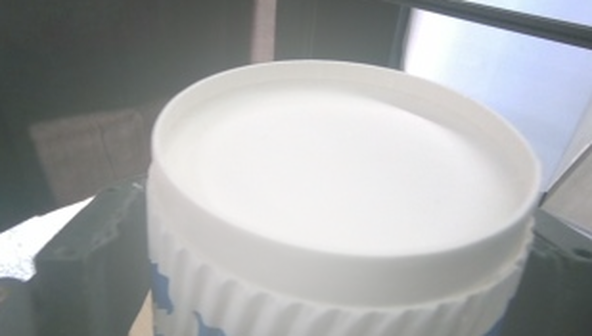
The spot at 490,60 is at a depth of 5.3 ft.
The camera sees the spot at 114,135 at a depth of 4.3 ft.
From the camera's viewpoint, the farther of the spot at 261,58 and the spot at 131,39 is the spot at 261,58.
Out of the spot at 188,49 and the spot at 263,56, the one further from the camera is the spot at 263,56.
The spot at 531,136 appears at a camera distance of 5.4 ft.
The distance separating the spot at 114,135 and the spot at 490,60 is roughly 4.6 ft.
